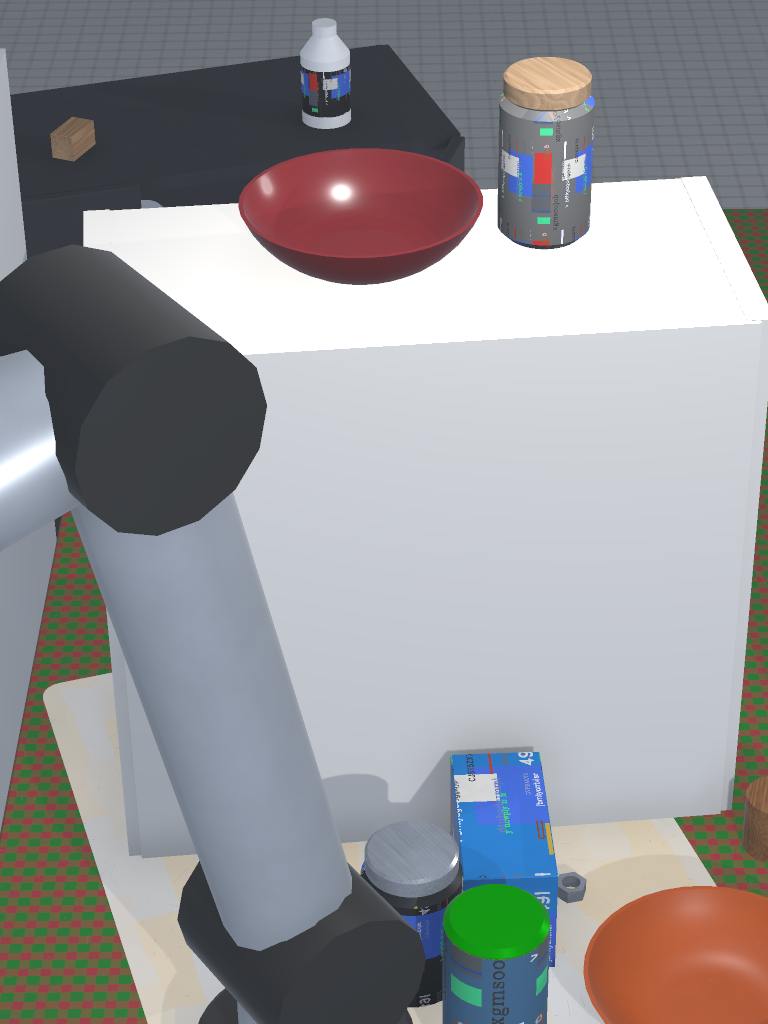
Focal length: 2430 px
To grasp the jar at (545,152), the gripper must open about 6 centimeters.
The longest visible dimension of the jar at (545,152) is 12 centimeters.
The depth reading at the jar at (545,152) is 157 centimeters.
